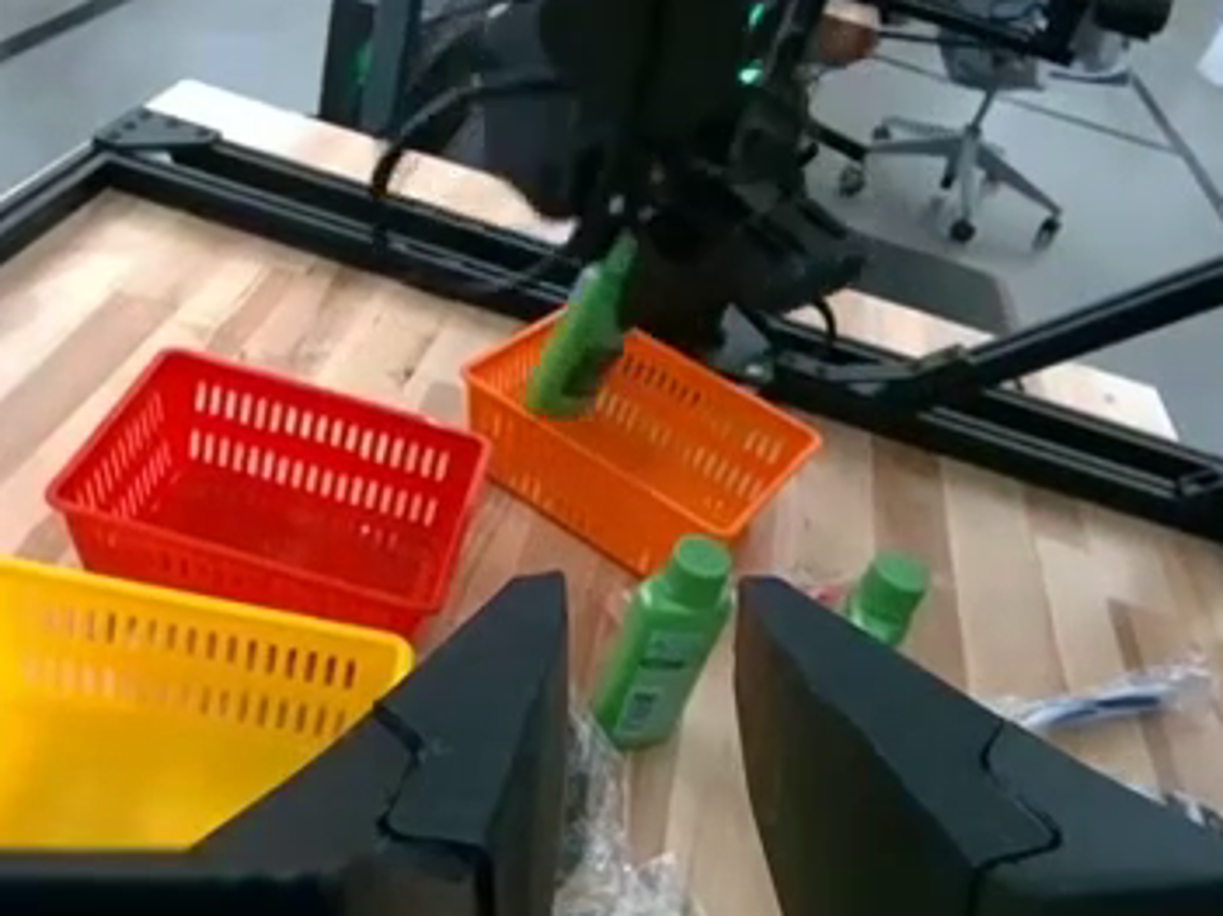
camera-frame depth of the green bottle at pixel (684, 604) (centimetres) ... 41
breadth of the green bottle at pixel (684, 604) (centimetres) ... 3
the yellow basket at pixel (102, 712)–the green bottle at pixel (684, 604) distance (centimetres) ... 21
